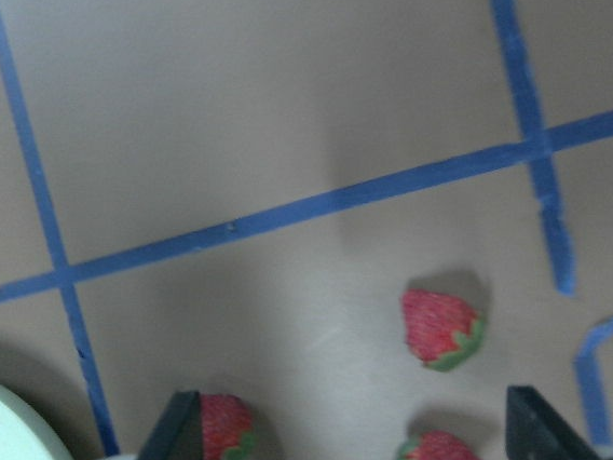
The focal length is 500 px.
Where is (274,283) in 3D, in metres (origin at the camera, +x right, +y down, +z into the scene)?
(-0.015, 0.025, 0.237)

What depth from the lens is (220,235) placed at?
0.790 ft

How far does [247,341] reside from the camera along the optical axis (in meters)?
0.244

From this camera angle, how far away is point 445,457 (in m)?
0.204

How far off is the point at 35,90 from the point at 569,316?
0.275 metres

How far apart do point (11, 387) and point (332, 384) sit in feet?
0.601

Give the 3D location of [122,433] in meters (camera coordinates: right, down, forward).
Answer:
(-0.097, 0.108, 0.268)

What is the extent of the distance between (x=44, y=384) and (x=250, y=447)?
126 millimetres

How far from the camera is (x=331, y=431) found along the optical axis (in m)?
0.239

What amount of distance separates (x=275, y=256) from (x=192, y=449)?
0.110m

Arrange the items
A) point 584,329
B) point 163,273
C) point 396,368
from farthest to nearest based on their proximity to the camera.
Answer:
point 163,273, point 396,368, point 584,329

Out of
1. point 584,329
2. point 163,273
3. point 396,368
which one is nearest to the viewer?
point 584,329

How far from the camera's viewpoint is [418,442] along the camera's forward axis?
0.213 m

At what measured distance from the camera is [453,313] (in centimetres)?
19.5

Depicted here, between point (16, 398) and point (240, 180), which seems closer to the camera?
point (240, 180)

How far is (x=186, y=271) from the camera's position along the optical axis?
0.812 feet

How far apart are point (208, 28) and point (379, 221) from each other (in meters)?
0.118

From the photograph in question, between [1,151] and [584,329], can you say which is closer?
[584,329]

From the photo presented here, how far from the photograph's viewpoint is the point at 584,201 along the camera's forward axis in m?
0.200

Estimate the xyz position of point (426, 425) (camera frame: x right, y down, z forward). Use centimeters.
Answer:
(5.4, 8.9, 22.7)

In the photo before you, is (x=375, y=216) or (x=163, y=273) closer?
(x=375, y=216)

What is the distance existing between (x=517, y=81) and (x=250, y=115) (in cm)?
11.5

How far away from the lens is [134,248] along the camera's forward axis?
0.253 metres
